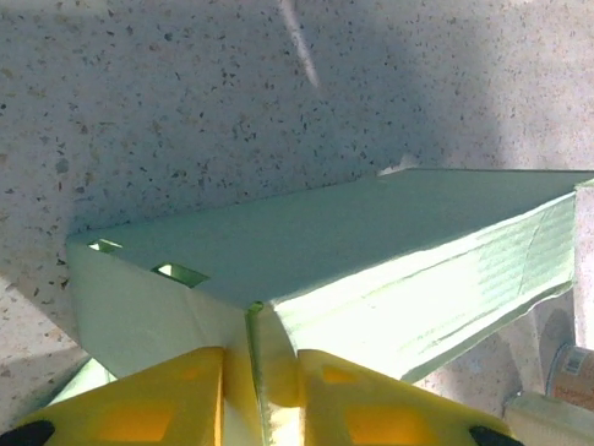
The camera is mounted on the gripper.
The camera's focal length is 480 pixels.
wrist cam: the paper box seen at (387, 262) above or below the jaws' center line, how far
up: 0.9 centimetres

